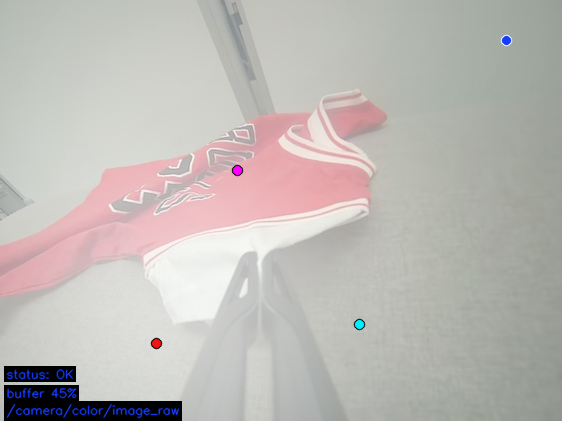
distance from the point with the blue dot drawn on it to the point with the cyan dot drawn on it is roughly 55.7cm
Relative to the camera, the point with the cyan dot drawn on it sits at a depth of 14.0cm.
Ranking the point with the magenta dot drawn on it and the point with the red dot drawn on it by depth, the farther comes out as the point with the magenta dot drawn on it.
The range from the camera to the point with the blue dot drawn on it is 47.8cm.
